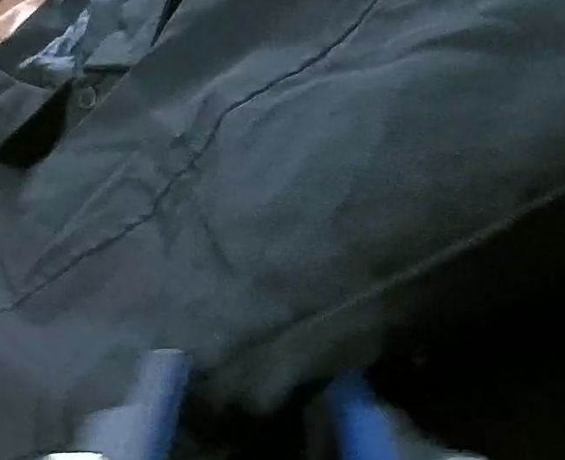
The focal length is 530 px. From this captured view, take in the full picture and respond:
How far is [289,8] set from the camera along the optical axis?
0.510 feet

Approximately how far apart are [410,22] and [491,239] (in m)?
0.06

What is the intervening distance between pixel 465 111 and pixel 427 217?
0.071ft

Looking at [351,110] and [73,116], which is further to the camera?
[73,116]

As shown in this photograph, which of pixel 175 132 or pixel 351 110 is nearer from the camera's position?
pixel 351 110

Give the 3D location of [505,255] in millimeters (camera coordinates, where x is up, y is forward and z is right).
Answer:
(-4, 86, 38)

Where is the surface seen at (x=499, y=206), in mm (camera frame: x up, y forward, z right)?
(4, 86, 37)

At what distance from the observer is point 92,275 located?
17.9 centimetres

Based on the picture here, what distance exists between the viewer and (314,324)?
0.10 m

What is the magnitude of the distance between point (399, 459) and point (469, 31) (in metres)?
0.08

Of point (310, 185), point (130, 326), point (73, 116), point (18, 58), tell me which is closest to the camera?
point (310, 185)

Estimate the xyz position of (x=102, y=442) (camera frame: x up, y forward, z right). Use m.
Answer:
(-0.037, 0.084, -0.031)

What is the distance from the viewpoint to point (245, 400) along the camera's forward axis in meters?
0.11

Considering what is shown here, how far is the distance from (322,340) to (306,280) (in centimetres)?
1.3

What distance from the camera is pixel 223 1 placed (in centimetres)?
17.7

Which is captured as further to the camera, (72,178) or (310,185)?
(72,178)

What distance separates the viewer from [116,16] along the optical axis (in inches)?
10.20

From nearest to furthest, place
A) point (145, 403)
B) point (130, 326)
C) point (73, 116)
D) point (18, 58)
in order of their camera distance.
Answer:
point (145, 403) < point (130, 326) < point (73, 116) < point (18, 58)

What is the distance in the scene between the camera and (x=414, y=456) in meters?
0.08

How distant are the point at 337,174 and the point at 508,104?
38 mm

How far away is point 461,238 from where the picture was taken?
0.09m

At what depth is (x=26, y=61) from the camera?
0.31 metres

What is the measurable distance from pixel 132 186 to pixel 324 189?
0.09 meters
